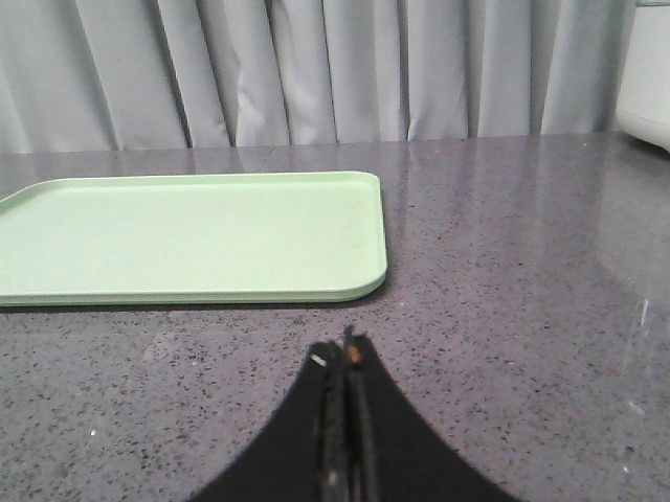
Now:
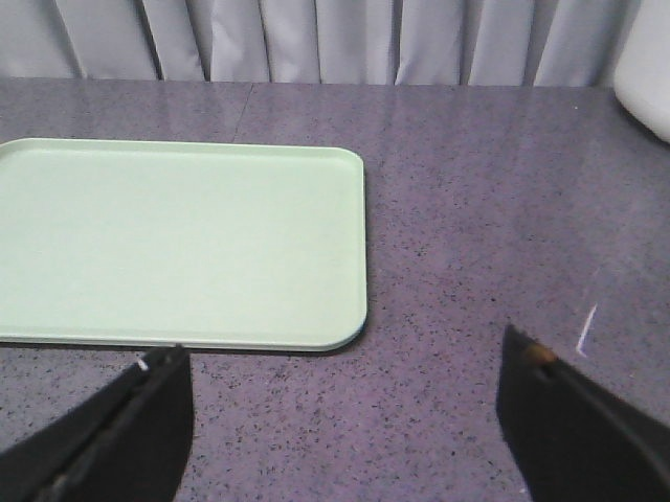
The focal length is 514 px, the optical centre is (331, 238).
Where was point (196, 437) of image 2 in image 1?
[208, 369]
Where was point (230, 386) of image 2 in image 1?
[246, 331]
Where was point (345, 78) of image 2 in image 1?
[360, 137]
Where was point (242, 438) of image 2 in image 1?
[257, 368]
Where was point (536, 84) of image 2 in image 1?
[543, 132]
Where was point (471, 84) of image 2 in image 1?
[480, 136]
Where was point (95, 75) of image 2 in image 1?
[130, 147]
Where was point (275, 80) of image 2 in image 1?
[295, 142]
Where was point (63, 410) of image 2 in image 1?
[68, 353]
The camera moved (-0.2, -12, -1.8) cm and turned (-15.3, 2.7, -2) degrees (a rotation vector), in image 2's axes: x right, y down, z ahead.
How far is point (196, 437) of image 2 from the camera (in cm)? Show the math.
Same point in image 1: (208, 369)
Lens distortion: small
Corrected for the turn = (208, 369) rotated by (15.3, -2.7, 2) degrees = (184, 225)
Disparity in y = 225 - 437 = -212 px
Pixels from centre = 225 - 238 = -13 px
Depth = (focal length * move down - pixels from centre * move ahead) / disparity = (514 * (-12) - (-13) * (-1.8)) / (-212) = (-6168 - 23.4) / (-212) = -6191.4 / (-212) = 29.2 cm
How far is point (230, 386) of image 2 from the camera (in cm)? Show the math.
Same point in image 1: (246, 331)
Lens distortion: small
Corrected for the turn = (246, 331) rotated by (15.3, -2.7, 2) degrees = (221, 189)
Disparity in y = 189 - 386 = -197 px
Pixels from centre = 189 - 238 = -49 px
Depth = (focal length * move down - pixels from centre * move ahead) / disparity = (514 * (-12) - (-49) * (-1.8)) / (-197) = (-6168 - 88.2) / (-197) = -6256.2 / (-197) = 31.8 cm
